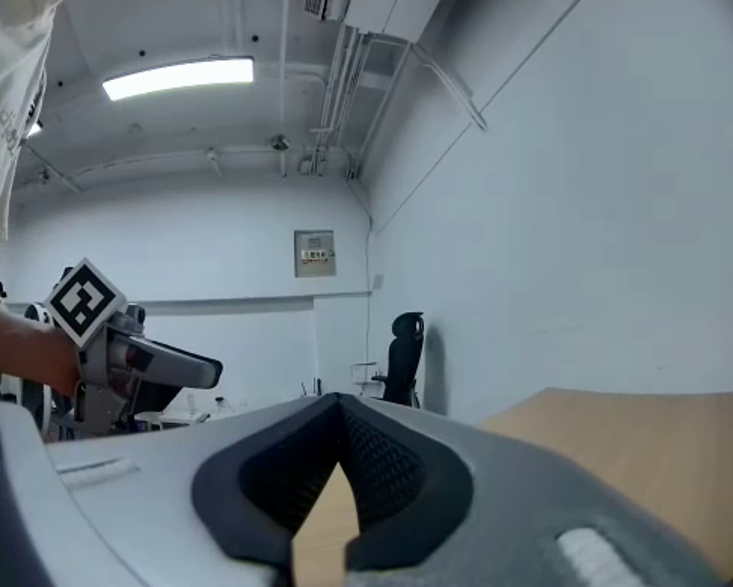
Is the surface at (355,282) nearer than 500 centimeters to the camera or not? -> yes
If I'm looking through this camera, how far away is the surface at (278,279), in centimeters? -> 220.4 centimeters
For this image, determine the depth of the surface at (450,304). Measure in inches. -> 55.5 inches
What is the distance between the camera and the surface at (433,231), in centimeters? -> 151.7 centimeters
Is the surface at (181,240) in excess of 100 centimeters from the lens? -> yes
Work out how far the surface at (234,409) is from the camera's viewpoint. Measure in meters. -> 1.934 meters
